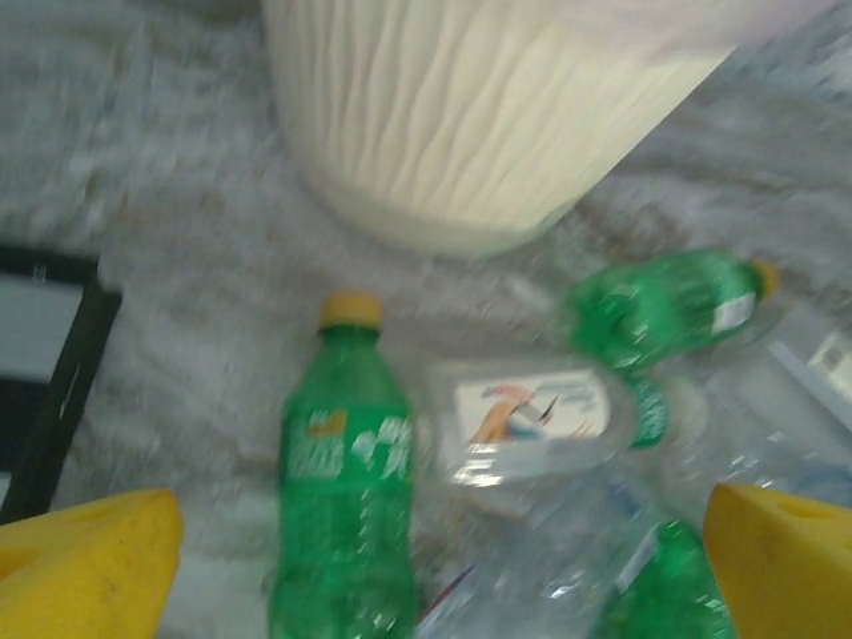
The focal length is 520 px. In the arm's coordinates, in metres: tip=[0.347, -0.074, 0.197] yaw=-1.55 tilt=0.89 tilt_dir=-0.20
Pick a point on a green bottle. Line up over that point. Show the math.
Green bottle: pixel (344, 479)
Where the gripper would land: (355, 535)
Gap right in the picture: about -0.006 m
Gap up in the picture: about 0.021 m
Picture right, in the arm's axes = (cos(yaw), sin(yaw)) = (cos(-1.55), sin(-1.55)) = (0.021, -1.000)
Picture up, in the arm's axes = (-sin(yaw), cos(yaw)) = (1.000, 0.021)
Move = gap right * picture right + gap up * picture up = -0.006 * (0.021, -1.000) + 0.021 * (1.000, 0.021) = (0.021, 0.006) m
Target = tip + move = (0.347, -0.074) + (0.021, 0.006) = (0.368, -0.068) m
Length of the move = sqrt(0.021^2 + 0.006^2) = 0.022 m
Lined up before moving (within 0.02 m)? 0.022 >= 0.02, so no
